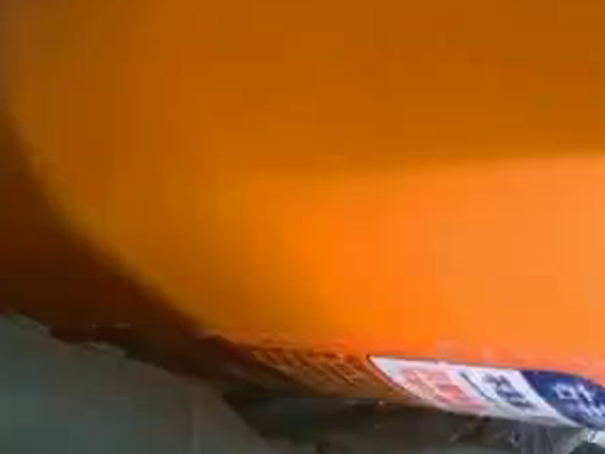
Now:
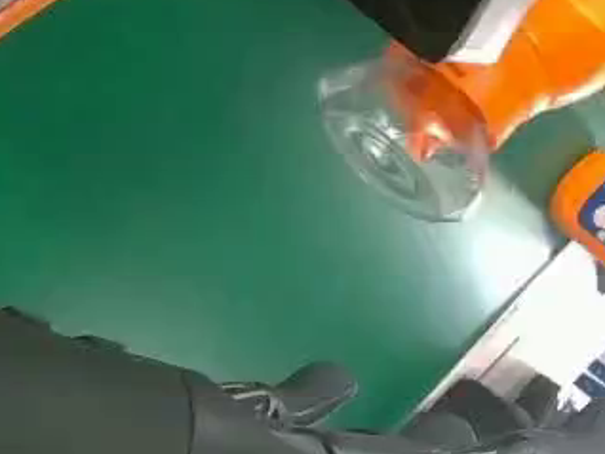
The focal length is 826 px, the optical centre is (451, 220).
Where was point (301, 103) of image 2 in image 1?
hidden
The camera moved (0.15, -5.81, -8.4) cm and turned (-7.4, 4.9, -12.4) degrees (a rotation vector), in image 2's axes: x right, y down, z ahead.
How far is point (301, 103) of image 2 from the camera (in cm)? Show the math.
Match in image 1: hidden, so can't triangulate
Estimated depth ~ 42.7 cm
